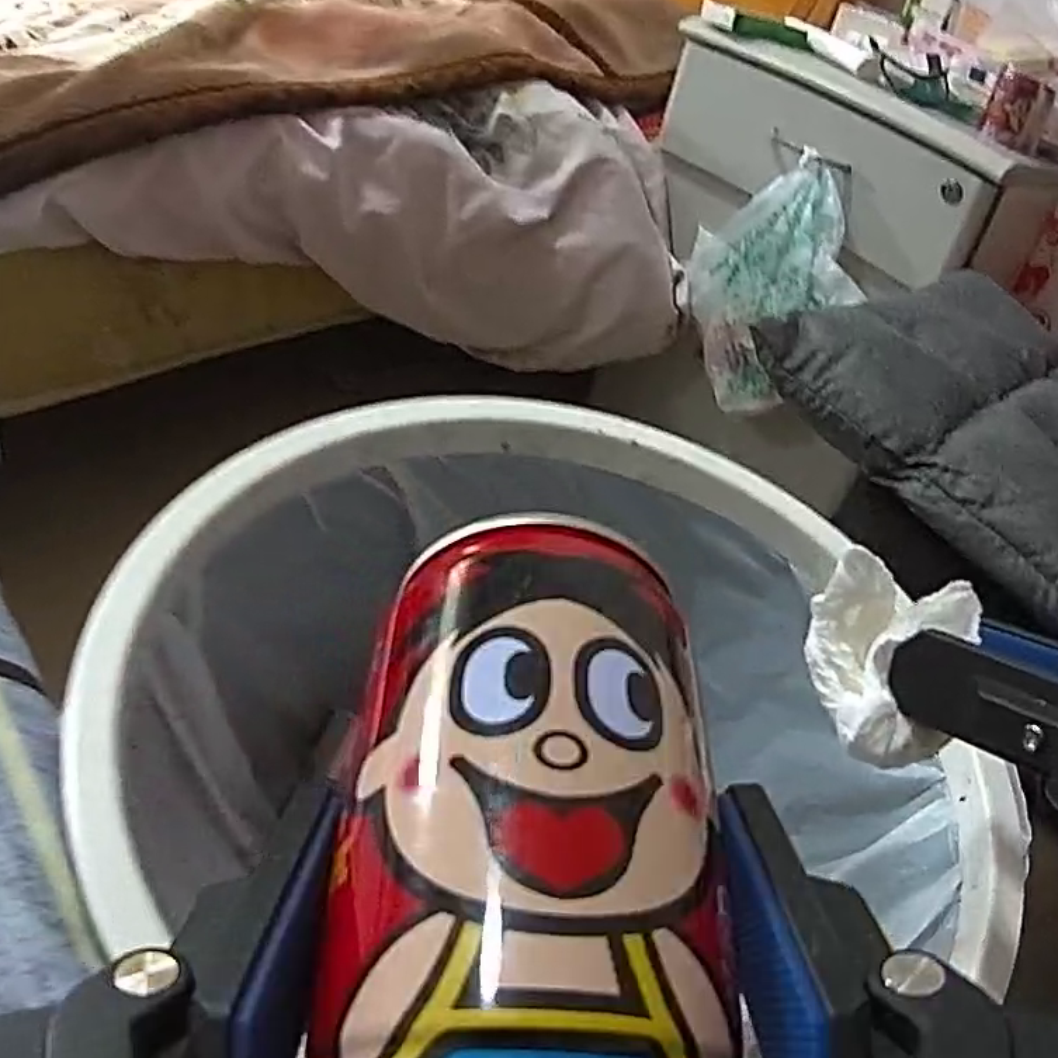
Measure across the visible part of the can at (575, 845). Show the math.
Physical size ≈ 4.4 cm
Endpoints: (335, 845), (713, 845)
Size in pixels = 713 - 335 = 378 px
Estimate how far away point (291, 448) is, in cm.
23.9
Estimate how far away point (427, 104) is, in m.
0.750
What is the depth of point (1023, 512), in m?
0.441
